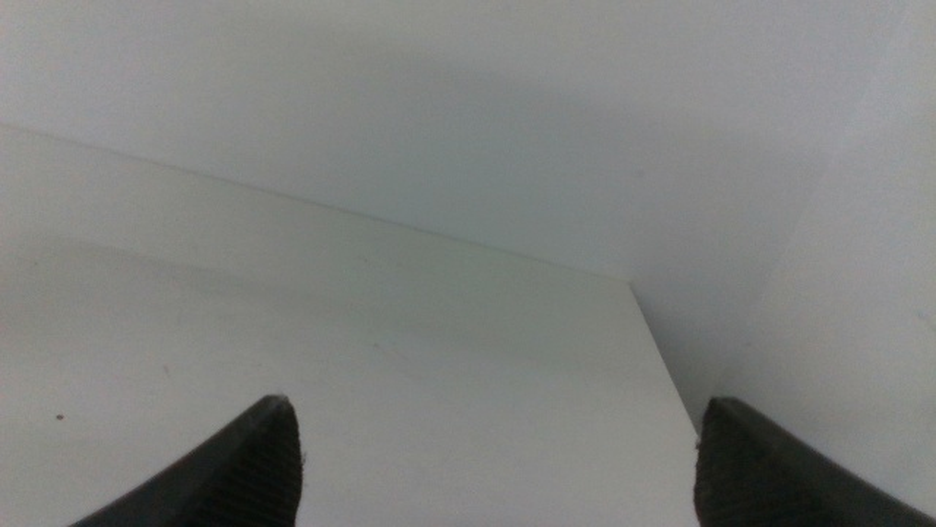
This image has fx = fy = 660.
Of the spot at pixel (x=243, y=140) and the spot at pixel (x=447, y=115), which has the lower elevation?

Of the spot at pixel (x=243, y=140) and the spot at pixel (x=447, y=115), the spot at pixel (x=243, y=140) is lower.

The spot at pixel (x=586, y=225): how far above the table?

Relative to the table, the height of the spot at pixel (x=586, y=225) is 1.8 inches.

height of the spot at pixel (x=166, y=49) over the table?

Measured up from the table, the spot at pixel (x=166, y=49) is at 3.6 inches.

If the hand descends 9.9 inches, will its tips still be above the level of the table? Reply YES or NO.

NO.

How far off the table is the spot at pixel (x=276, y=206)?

Measured up from the table, the spot at pixel (x=276, y=206) is at 0.0 inches.

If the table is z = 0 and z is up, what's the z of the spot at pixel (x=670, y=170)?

Relative to the table, the height of the spot at pixel (x=670, y=170) is 4.8 inches.

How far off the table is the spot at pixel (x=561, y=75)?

The spot at pixel (x=561, y=75) is 6.9 inches above the table.

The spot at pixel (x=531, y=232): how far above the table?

Relative to the table, the height of the spot at pixel (x=531, y=232) is 0.8 inches.

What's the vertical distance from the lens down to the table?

The camera is 10.1 inches above the table.

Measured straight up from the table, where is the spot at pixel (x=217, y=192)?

Relative to the table, the height of the spot at pixel (x=217, y=192) is 0.0 inches.

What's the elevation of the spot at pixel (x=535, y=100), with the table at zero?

The spot at pixel (x=535, y=100) is 5.8 inches above the table.

